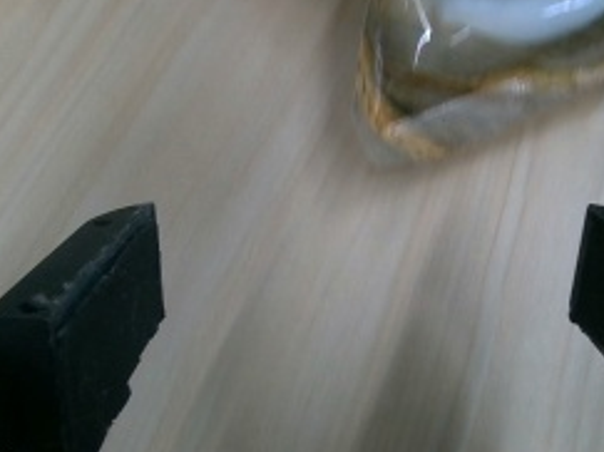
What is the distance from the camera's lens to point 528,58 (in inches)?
5.45

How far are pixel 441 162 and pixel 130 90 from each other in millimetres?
91

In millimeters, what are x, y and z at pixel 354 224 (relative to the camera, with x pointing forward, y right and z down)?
(141, 14, 0)

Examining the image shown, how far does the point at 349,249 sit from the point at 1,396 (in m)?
0.089

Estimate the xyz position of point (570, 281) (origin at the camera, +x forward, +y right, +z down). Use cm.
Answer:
(13.7, 6.9, 1.4)

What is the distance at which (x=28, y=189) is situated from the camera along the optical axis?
0.142 meters

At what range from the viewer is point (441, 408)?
125mm

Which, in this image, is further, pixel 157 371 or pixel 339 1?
pixel 339 1

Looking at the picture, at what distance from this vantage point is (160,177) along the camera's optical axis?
0.473 ft

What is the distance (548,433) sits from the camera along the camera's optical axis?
0.405ft

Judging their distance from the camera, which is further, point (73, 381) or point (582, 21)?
point (582, 21)

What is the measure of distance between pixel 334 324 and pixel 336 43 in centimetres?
8.7

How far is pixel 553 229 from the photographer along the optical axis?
143 mm

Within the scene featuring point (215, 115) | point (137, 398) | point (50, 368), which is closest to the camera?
point (50, 368)

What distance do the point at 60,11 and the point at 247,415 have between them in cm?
13.2

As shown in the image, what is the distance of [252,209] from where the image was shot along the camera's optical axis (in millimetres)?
142

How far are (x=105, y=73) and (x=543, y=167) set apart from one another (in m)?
0.129

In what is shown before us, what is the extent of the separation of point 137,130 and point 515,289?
0.359 ft

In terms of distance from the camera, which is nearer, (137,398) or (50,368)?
(50,368)

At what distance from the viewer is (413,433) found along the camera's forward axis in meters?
0.122

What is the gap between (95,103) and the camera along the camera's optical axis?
0.152 meters

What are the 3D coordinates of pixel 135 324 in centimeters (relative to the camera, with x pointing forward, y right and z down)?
(8.2, -2.5, 1.5)

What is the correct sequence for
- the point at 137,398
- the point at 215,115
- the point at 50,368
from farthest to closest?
the point at 215,115 → the point at 137,398 → the point at 50,368
